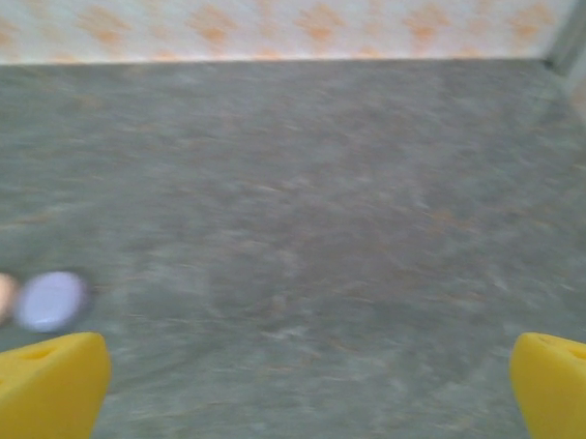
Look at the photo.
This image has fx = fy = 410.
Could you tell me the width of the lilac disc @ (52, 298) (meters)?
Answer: About 0.053 meters across.
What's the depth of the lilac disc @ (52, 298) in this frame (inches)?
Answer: 12.6 inches, roughly.
